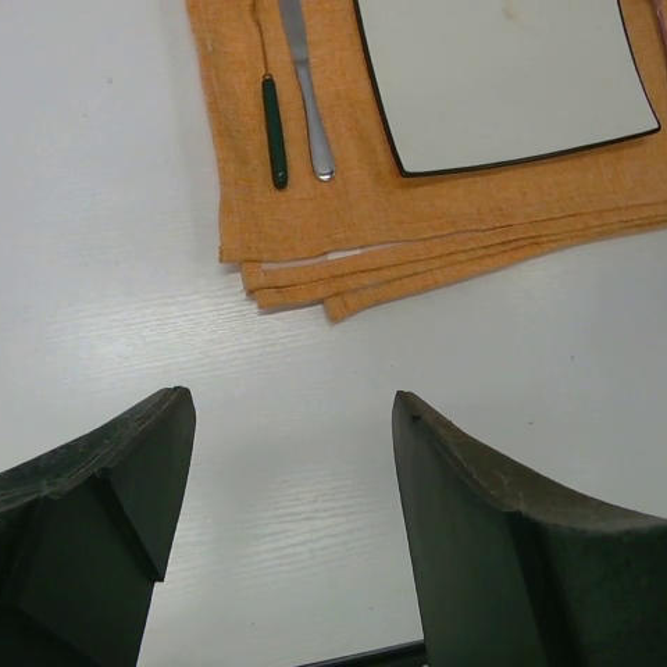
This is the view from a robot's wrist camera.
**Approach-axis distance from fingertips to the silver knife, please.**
37.6 centimeters

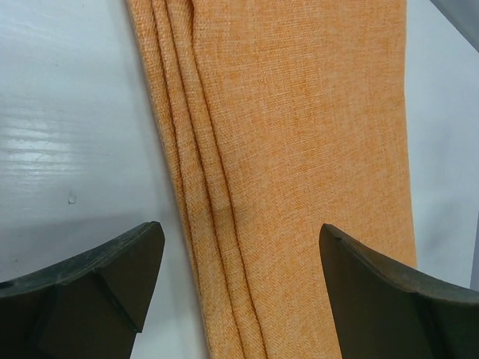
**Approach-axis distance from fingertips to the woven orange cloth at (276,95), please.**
10.4 centimeters

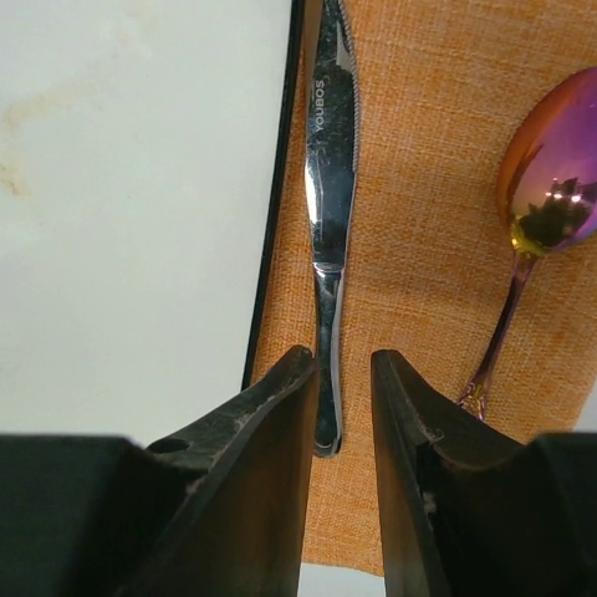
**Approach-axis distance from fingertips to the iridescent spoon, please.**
3.7 centimeters

